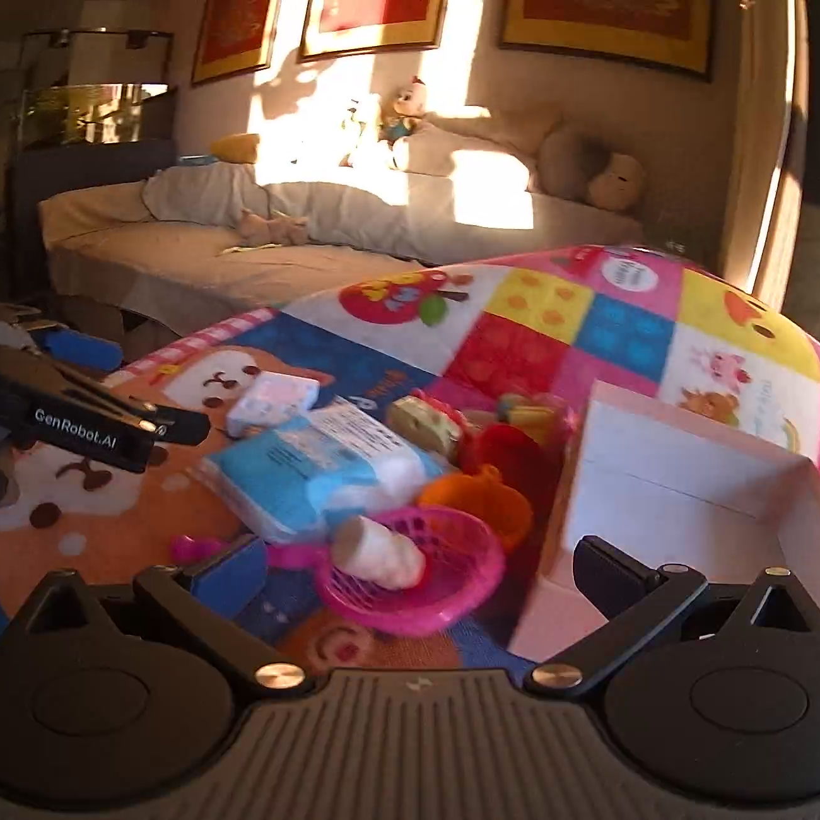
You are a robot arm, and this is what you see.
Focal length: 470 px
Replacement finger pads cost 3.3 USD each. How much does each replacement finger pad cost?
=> 3.3 USD
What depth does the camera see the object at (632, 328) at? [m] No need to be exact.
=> 0.45 meters
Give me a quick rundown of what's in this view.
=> A black two-jaw gripper faces a colorful cartoon-print blanket with a blue and white plastic packet, a pink net-like basket holding a white object, some orange and red items, and an open pale pink box. Another dark gripper marked GenRobot.AI reaches in from the left. Behind is a sunlit sofa with plush toys and framed pictures on the wall.
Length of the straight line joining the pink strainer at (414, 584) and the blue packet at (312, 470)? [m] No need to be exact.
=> 0.07 meters
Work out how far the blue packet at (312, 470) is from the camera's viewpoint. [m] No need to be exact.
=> 0.22 meters
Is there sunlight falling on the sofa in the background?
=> Yes, bright patches of it.
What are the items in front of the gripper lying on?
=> A colorful cartoon-print blanket.
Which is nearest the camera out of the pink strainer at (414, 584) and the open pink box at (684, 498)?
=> the pink strainer
